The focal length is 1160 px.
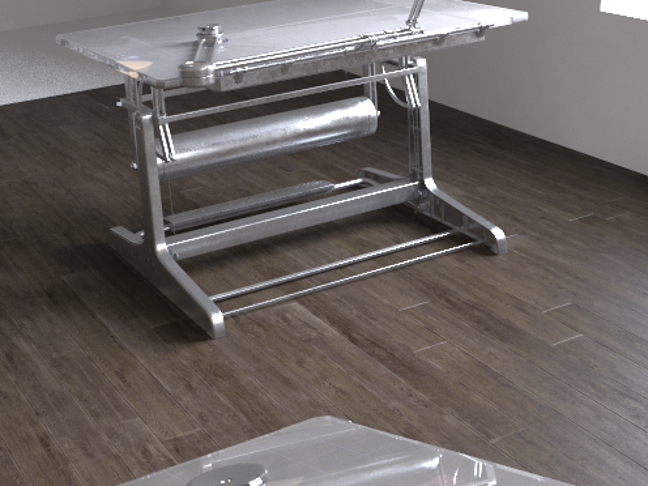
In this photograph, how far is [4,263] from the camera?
13.0 ft

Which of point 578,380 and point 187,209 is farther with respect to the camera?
point 187,209

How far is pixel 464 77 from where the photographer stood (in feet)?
17.5

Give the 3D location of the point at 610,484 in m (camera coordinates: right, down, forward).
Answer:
(0.63, 0.52, 2.67)

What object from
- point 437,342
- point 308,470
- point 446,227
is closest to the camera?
point 308,470

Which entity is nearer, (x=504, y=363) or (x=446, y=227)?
(x=504, y=363)

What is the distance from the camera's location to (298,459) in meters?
1.56

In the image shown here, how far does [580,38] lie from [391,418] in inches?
88.4

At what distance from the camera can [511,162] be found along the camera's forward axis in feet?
15.4

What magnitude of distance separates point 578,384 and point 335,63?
1091 mm

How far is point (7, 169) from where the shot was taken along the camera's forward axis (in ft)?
16.2

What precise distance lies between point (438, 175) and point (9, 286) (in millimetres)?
1734

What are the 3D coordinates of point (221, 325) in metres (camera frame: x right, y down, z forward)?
(-0.30, 0.24, 3.38)

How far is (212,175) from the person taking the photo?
4.73 meters

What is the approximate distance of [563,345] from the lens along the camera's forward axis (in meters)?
3.26

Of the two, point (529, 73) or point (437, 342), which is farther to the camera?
point (529, 73)

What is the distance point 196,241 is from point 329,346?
2.21ft

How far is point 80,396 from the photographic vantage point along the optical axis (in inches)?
122

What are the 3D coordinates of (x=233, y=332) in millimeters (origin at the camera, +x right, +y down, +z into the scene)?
(-266, 257, 3418)

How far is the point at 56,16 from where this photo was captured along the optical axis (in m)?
7.99

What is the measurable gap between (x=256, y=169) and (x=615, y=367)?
2044mm

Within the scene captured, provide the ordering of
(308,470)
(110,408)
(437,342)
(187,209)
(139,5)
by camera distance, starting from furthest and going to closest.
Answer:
(139,5), (187,209), (437,342), (110,408), (308,470)

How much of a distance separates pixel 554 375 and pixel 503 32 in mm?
2288
